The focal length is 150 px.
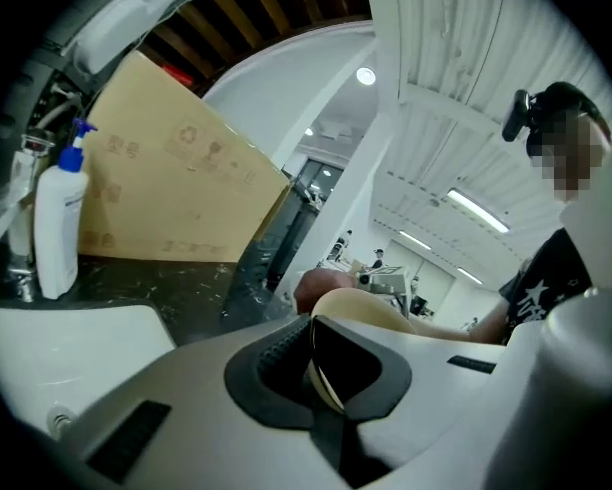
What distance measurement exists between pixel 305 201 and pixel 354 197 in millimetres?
459

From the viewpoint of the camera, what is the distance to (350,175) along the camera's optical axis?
1367mm

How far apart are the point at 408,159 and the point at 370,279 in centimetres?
284.4

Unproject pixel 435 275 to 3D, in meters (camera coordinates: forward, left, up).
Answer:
(3.910, -4.148, -0.994)

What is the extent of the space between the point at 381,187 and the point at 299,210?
2854 millimetres

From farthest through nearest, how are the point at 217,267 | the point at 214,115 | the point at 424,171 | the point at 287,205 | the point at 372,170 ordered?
1. the point at 424,171
2. the point at 372,170
3. the point at 287,205
4. the point at 217,267
5. the point at 214,115

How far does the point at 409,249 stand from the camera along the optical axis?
4.10 meters

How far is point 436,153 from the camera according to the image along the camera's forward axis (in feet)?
5.03

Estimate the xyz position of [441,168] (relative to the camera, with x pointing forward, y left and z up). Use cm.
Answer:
(169.4, -207.8, 118.2)

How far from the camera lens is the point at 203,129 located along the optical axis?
0.21m

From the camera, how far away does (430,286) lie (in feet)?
12.98

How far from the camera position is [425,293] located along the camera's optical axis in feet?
13.12

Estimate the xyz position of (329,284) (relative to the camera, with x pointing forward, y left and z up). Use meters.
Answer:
(0.166, -0.026, -0.045)

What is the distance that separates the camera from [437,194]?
2.26m

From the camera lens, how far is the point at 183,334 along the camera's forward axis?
6.50 inches

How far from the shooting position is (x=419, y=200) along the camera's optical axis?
275.3 centimetres

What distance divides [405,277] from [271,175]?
424 millimetres

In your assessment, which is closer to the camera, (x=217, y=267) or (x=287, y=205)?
(x=217, y=267)

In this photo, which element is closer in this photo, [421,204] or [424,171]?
[424,171]

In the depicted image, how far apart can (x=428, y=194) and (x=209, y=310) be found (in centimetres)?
361.3

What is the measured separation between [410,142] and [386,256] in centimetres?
334.7

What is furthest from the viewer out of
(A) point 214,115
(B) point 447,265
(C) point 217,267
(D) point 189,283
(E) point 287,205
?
(B) point 447,265

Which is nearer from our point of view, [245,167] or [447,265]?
[245,167]
